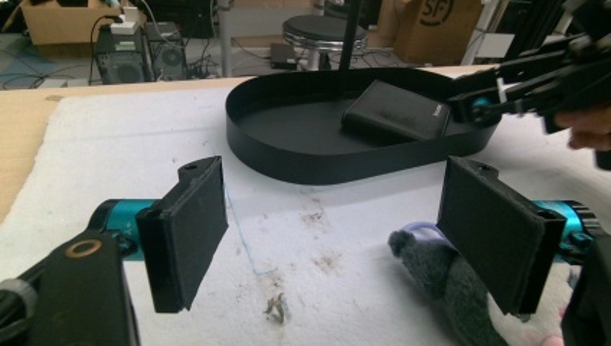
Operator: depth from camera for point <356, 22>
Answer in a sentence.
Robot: I'd estimate 32.4 cm.
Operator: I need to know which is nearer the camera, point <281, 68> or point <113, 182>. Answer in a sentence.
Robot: I'd say point <113, 182>.
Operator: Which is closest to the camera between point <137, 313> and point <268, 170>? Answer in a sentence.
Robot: Pretty sure it's point <137, 313>.
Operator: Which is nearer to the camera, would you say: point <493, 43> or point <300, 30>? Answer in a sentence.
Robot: Point <300, 30> is closer.
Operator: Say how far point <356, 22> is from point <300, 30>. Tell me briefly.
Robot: About 82.0 cm apart.
